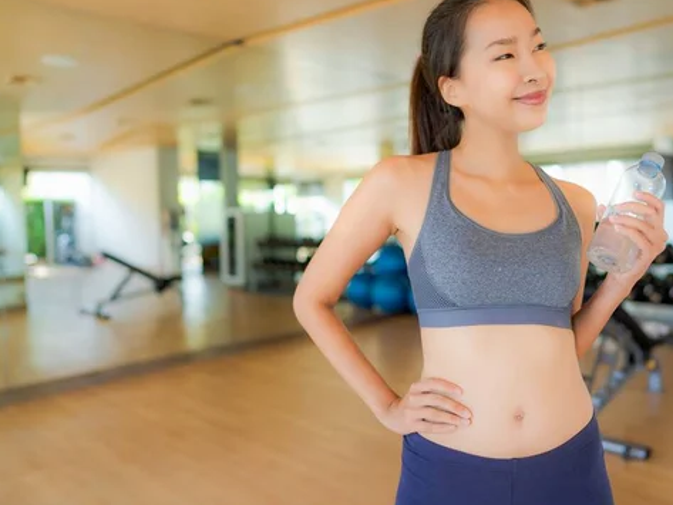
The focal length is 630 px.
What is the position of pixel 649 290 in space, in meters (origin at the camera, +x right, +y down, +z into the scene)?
(2.86, 0.35, 5.62)

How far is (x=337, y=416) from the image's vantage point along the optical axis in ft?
11.8

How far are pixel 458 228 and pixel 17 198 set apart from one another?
172 inches

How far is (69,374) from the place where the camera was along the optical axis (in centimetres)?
444

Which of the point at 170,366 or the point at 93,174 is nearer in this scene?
the point at 170,366

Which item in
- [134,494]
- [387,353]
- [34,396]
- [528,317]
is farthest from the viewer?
[387,353]

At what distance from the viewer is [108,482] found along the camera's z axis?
2.78 m

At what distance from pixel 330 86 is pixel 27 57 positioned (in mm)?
2650

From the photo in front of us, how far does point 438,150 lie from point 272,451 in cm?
241

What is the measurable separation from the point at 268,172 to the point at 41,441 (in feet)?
15.3

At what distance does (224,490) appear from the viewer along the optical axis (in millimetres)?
2674

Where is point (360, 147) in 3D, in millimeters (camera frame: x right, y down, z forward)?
(332, -1436, 8523)

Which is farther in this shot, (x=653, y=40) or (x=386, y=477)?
(x=653, y=40)

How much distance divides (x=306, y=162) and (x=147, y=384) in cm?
457

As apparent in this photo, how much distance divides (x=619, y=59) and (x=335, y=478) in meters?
4.35

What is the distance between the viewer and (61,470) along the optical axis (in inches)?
115

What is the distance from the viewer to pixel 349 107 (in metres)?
7.01

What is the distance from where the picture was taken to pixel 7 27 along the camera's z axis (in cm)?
422

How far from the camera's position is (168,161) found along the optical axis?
7279mm

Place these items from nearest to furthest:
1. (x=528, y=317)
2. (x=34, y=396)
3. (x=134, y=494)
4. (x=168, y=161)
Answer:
1. (x=528, y=317)
2. (x=134, y=494)
3. (x=34, y=396)
4. (x=168, y=161)

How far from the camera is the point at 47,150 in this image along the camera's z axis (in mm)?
5585

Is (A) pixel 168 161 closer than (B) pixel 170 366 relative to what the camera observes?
No

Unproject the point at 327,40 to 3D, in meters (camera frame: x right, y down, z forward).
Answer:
(-0.06, -1.62, 4.79)
